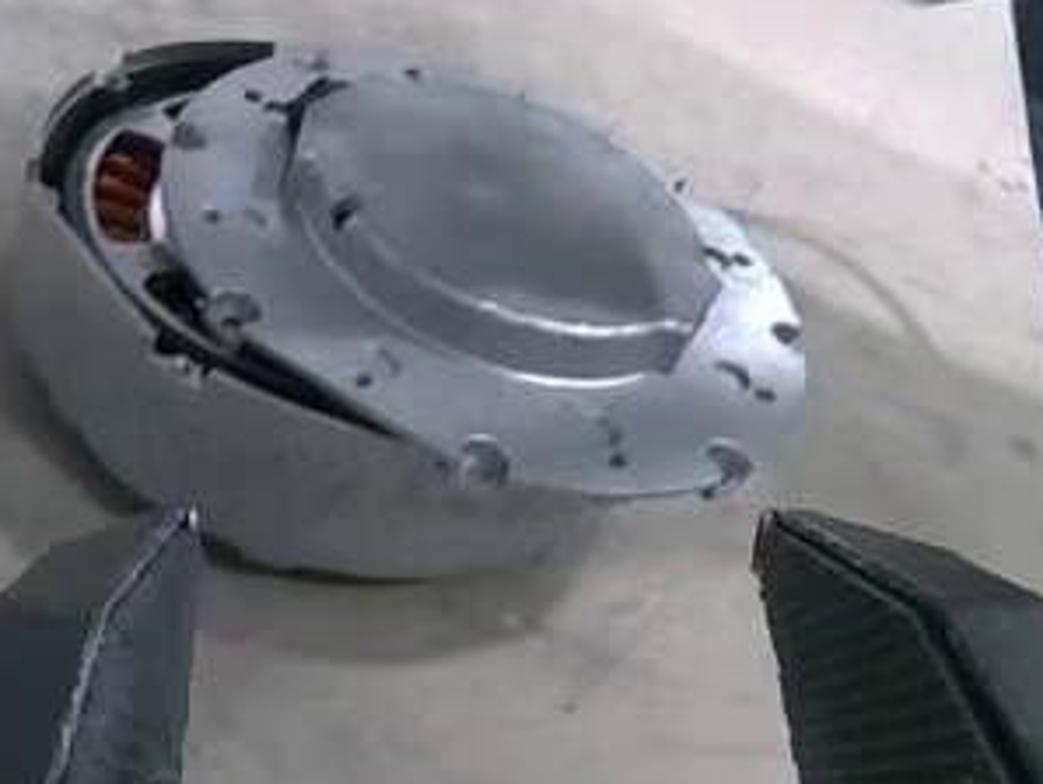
> Where along the depth axis is the lid @ (484, 281), counting from the camera?
Approximately 16.1 cm.
> Check whether the motor housing @ (250, 418) measures more than 15 cm from side to side.
No
> Need depth of the motor housing @ (250, 418) from the camera.
Looks like 15.0 cm.
